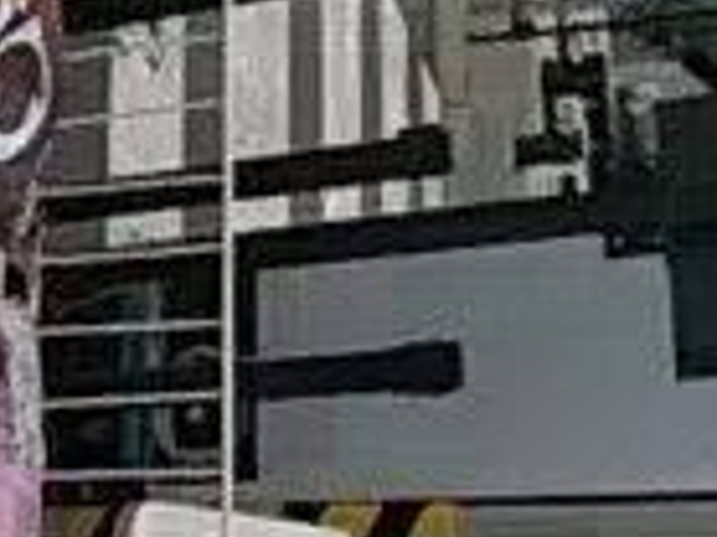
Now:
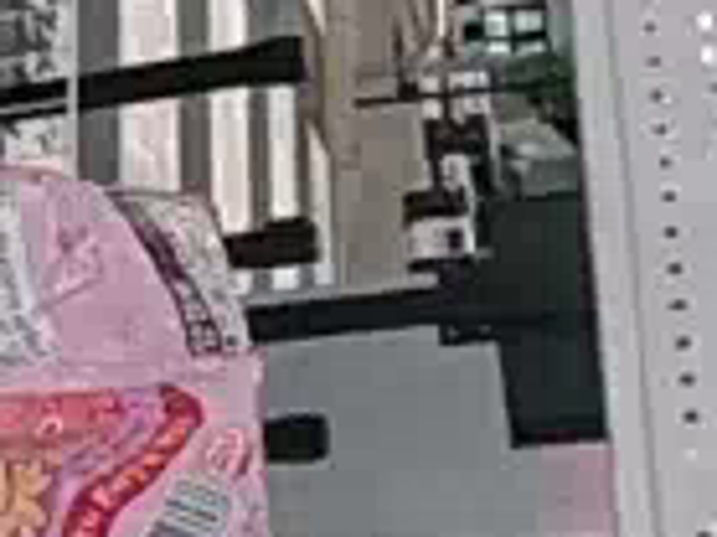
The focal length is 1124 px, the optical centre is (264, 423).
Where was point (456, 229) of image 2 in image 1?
[569, 175]
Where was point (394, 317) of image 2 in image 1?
[552, 226]
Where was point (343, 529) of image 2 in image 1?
[474, 469]
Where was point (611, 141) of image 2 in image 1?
out of view
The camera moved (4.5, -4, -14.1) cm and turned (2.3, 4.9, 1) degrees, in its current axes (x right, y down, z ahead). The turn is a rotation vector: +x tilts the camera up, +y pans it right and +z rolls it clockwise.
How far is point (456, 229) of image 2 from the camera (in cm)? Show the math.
In image 1: (569, 175)
Lens distortion: small
With the camera's turn undone = (569, 175) rotated by (-2.3, -4.9, -1) degrees = (462, 222)
Shift in y = 222 - 229 = -7 px, too small to triangulate
Depth by eye ~ 908.4 cm
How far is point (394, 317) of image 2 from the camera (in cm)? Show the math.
In image 1: (552, 226)
Lens distortion: small
With the camera's turn undone = (552, 226) rotated by (-2.3, -4.9, -1) degrees = (447, 271)
Shift in x = 447 - 394 = 53 px
Pixels from centre = 447 - 264 = 183 px
Depth = (focal length * move right - pixels from centre * move ahead) / shift = (1124 * 4.5 - 183 * (-14.1)) / 53 = (5058 - (-2580.3)) / 53 = 7638.3 / 53 = 144.1 cm
